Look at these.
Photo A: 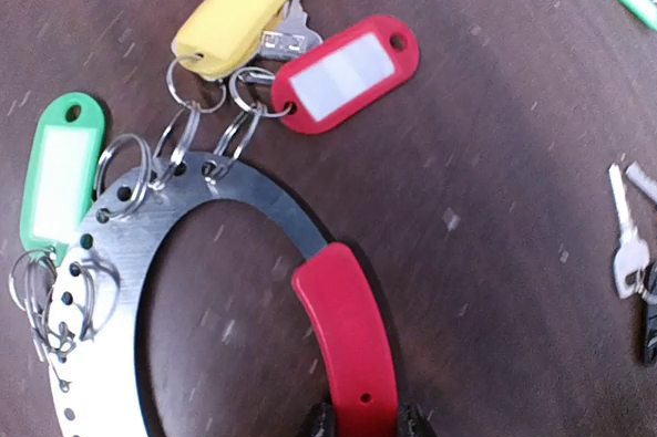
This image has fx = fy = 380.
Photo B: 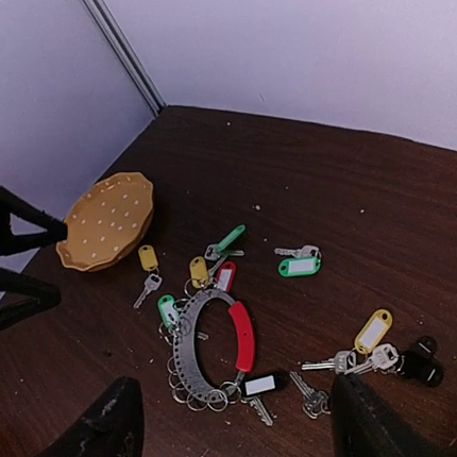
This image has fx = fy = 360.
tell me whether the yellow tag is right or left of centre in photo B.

Right

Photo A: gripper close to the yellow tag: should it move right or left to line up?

Left

